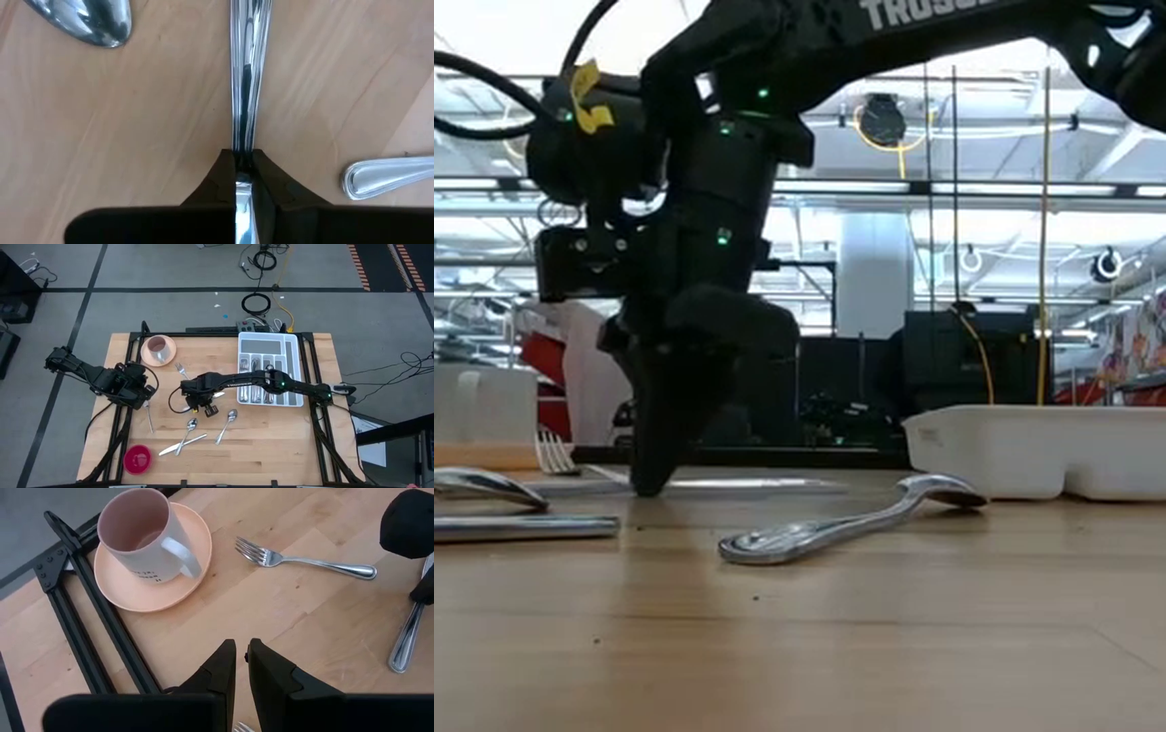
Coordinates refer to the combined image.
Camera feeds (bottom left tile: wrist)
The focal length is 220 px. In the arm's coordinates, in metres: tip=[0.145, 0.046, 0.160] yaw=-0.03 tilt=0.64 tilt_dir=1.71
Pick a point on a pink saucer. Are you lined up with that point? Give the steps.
Pink saucer: at (146, 590)
Where the gripper would land, going straight down: (244, 666)
Error right in the picture ~ -0.141 m
Error up in the picture ~ 0.111 m
Picture right, in the arm's axes = (cos(yaw), sin(yaw)) = (cos(-0.03), sin(-0.03)) = (1.000, -0.030)
Picture up, in the arm's axes = (-sin(yaw), cos(yaw)) = (0.030, 1.000)
Move = error right * picture right + error up * picture up = -0.141 * (1.000, -0.030) + 0.111 * (0.030, 1.000) = (-0.138, 0.115) m
New position = tip + move = (0.145, 0.046) + (-0.138, 0.115) = (0.007, 0.161) m
Distance to move = sqrt((-0.138)**2 + 0.115**2) = 0.180 m
Lined up (within 0.02 m)? 0.180 >= 0.02, so no
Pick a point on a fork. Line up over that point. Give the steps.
Fork: at (306, 559)
Where the gripper would land, going straight down: (244, 666)
Error right in the picture ~ 0.090 m
Error up in the picture ~ 0.144 m
Picture right, in the arm's axes = (cos(yaw), sin(yaw)) = (cos(-0.03), sin(-0.03)) = (1.000, -0.030)
Picture up, in the arm's axes = (-sin(yaw), cos(yaw)) = (0.030, 1.000)
Move = error right * picture right + error up * picture up = 0.090 * (1.000, -0.030) + 0.144 * (0.030, 1.000) = (0.094, 0.141) m
New position = tip + move = (0.145, 0.046) + (0.094, 0.141) = (0.239, 0.187) m
Distance to move = sqrt(0.094**2 + 0.141**2) = 0.169 m
Lined up before moving (within 0.02 m)? 0.169 >= 0.02, so no
